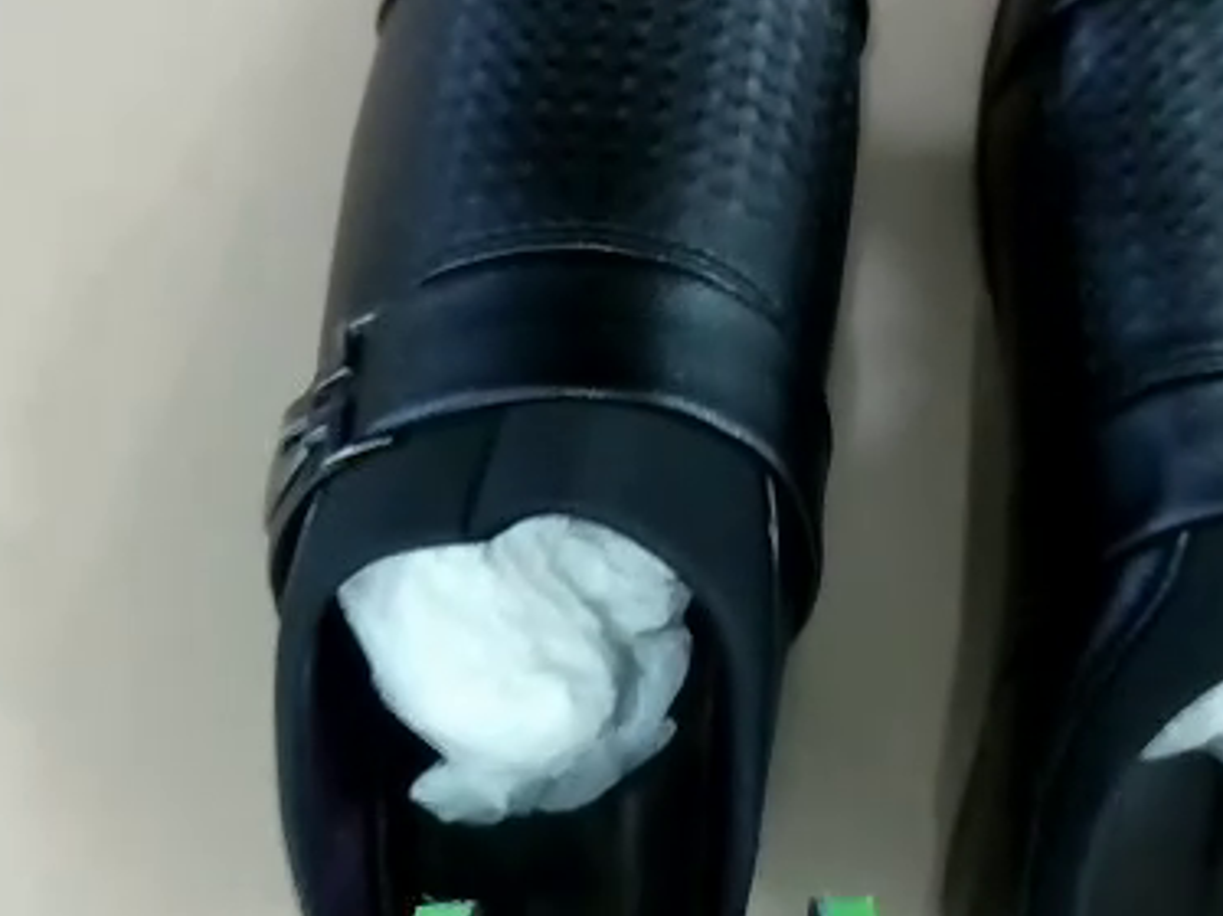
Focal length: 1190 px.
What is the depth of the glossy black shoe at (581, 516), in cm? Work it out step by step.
Real size ≈ 7.4 cm
Edges: (272, 489), (819, 537)
Apparent size = √((819 - 272)² + (537 - 489)²) = 549 px
Depth = focal length · real size / apparent size = 1190 · 7.4 / 549 = 16.0 cm
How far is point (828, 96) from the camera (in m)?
0.17
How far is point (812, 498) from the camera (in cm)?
15.8
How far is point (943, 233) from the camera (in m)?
0.21
